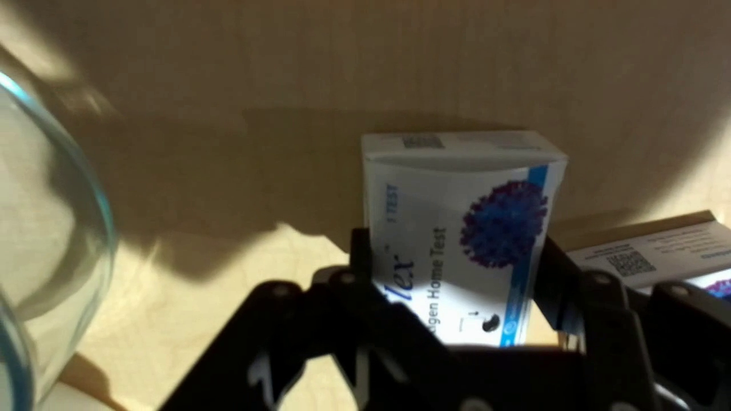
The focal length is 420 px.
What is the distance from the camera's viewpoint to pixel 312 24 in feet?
0.458

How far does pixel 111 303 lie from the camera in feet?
0.623

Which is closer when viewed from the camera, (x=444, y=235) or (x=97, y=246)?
(x=444, y=235)

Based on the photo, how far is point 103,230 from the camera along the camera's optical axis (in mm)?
171

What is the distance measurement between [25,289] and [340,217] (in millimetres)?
141

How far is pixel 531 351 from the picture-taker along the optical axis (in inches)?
3.77

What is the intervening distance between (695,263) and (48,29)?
9.62 inches

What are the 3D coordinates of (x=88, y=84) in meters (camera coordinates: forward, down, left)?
(0.147, -0.043, 0.098)

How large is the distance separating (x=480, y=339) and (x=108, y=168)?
0.155 meters

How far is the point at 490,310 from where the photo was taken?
149mm

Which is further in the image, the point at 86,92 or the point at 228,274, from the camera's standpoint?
the point at 228,274

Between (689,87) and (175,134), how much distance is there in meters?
0.188

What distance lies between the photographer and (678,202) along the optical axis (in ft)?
0.568

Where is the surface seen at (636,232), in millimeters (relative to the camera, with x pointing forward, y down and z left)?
(179, 11, -115)

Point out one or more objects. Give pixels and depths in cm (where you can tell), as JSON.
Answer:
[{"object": "glass bowl", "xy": [107, 210]}, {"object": "white printed box", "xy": [422, 200], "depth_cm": 13.0}]

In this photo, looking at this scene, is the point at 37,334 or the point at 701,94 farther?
the point at 37,334

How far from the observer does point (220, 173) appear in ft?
0.534

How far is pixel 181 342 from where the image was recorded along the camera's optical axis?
0.659 feet
